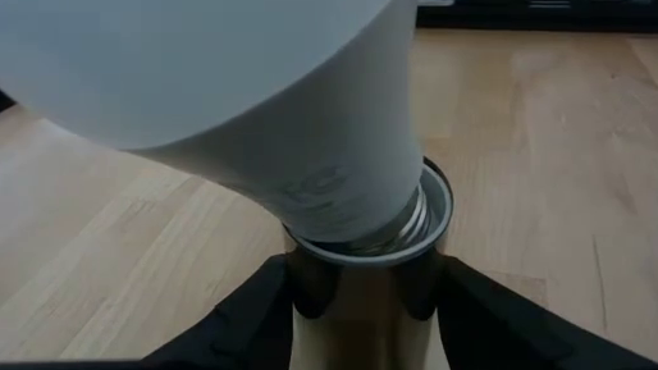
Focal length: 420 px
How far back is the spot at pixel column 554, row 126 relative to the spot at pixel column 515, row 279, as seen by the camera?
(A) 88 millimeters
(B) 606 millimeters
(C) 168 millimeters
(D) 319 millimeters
A
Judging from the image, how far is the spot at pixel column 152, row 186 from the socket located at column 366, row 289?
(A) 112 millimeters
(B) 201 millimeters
B
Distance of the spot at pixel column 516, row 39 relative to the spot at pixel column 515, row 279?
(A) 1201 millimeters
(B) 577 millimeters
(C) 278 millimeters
C
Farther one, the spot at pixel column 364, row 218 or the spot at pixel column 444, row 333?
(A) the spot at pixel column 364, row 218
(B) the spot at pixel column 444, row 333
B
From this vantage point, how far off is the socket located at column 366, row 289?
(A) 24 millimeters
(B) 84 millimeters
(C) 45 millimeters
B
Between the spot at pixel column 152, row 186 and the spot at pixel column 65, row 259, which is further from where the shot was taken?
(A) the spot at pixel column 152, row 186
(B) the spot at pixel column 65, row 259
A
